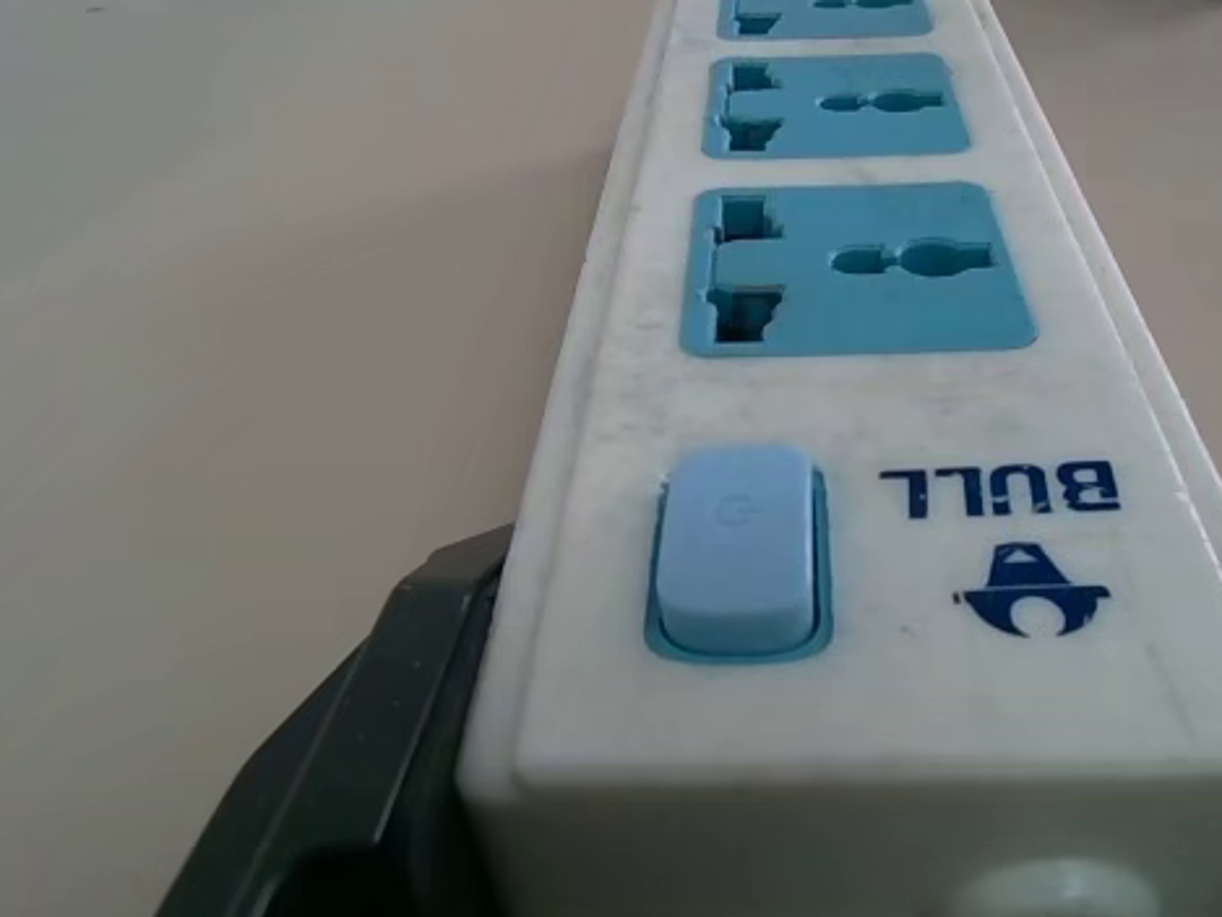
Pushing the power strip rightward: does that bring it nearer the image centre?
no
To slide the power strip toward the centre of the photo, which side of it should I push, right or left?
right
